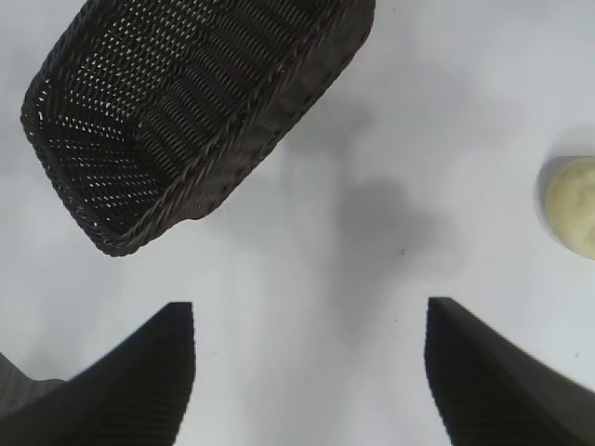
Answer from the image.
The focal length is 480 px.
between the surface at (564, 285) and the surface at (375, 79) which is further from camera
surface at (375, 79)
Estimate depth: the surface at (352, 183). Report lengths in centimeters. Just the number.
33.8
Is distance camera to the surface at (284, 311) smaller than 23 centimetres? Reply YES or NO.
NO
